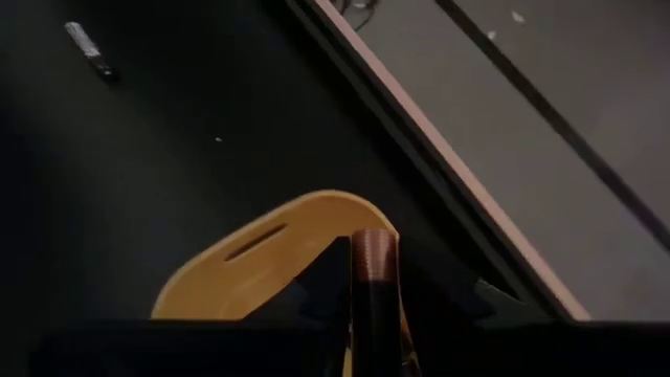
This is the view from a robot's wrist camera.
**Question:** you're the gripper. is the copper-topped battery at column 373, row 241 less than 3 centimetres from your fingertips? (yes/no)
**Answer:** yes

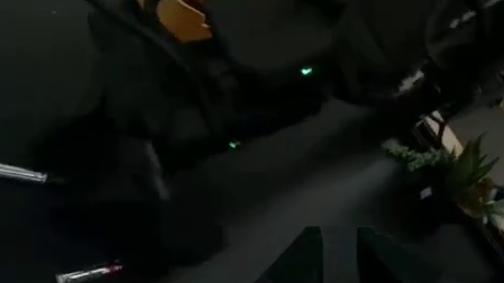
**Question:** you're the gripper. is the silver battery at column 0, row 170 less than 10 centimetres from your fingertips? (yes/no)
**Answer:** no

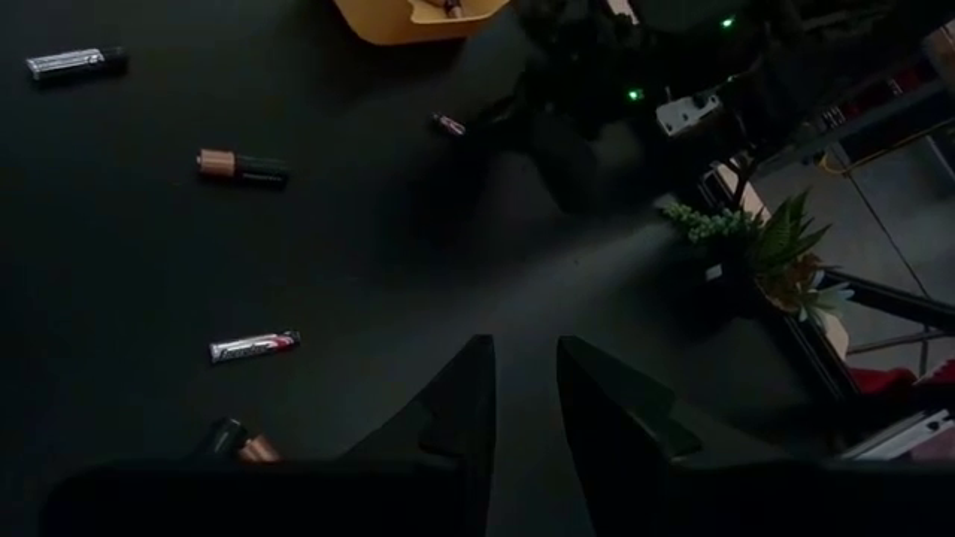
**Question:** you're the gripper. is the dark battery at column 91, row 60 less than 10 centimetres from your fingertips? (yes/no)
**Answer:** no

